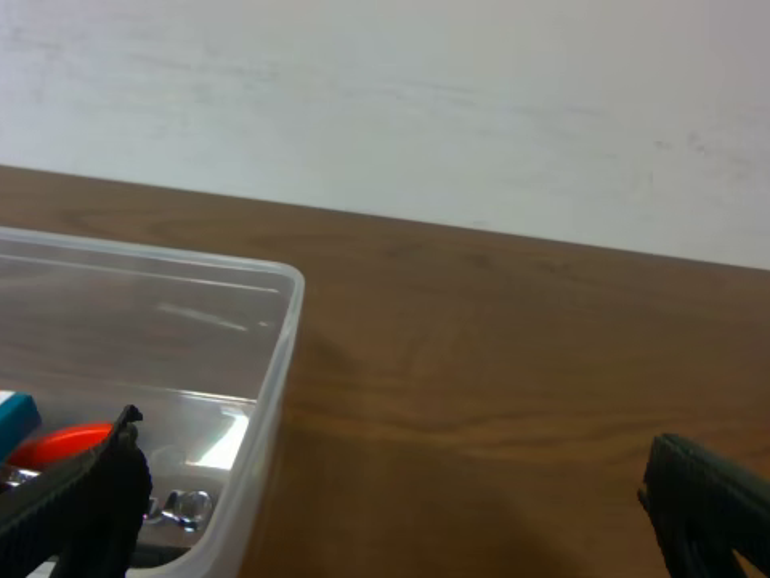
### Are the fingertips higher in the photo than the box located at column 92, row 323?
No.

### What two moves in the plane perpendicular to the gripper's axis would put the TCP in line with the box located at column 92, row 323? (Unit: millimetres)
Shift 181 mm left and 78 mm down.

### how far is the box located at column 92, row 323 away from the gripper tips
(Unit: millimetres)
Distance is 281 mm.

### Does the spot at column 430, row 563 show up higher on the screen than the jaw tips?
No.

